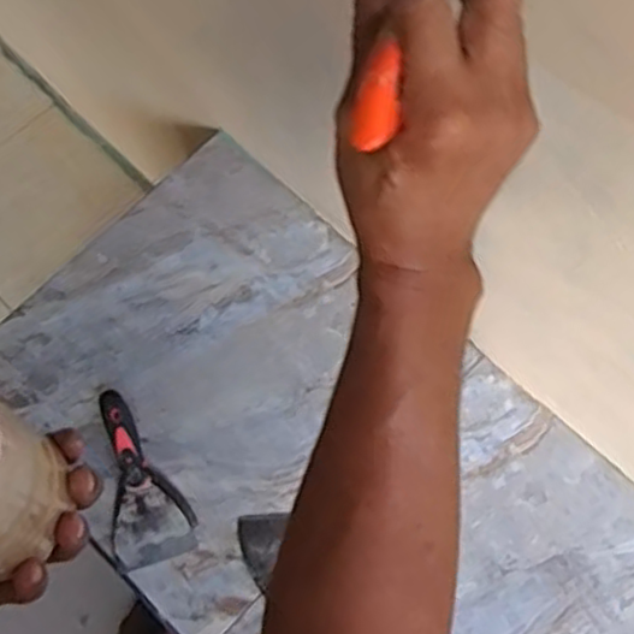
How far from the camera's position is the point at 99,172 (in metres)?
1.846

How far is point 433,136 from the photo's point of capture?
309 millimetres

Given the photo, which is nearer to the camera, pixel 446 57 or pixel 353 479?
pixel 446 57

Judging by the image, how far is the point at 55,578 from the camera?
4.514ft

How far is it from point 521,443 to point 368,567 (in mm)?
666

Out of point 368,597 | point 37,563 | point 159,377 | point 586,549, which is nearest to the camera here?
point 368,597

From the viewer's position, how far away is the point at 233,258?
1.086 metres

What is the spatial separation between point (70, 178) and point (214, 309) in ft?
3.035

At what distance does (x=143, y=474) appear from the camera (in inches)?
38.05

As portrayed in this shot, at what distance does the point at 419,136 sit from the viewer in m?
0.313

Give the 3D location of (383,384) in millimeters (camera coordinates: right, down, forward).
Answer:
(30, 30, 366)

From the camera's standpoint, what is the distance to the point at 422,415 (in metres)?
0.365

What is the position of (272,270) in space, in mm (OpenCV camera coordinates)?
(-58, -62, 1080)

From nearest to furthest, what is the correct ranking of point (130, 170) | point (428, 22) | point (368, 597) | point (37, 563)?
point (428, 22) → point (368, 597) → point (37, 563) → point (130, 170)

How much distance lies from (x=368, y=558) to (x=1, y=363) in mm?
791

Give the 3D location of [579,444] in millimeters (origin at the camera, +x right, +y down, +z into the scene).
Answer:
(318, 154, 978)

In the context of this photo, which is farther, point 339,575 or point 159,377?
point 159,377

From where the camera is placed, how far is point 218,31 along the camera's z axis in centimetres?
180.2

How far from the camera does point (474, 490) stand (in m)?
0.956

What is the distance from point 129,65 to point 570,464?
1358mm

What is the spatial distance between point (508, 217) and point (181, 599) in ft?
1.880

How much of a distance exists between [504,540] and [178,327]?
0.478m
